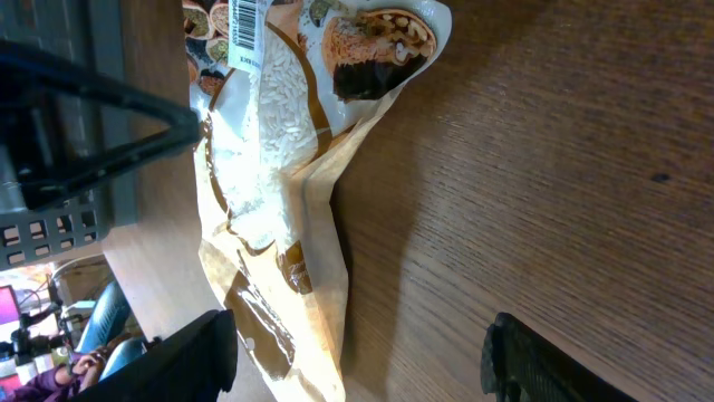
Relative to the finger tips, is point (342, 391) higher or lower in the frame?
lower
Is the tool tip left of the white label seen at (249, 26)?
no
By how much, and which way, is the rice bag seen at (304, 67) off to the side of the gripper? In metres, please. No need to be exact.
left 0.02 meters
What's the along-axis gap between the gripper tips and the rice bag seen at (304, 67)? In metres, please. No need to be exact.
0.06 meters
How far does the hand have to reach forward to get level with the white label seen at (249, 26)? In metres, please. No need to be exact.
0.11 meters
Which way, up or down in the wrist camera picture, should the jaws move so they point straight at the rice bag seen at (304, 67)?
up
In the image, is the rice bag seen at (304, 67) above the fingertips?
yes
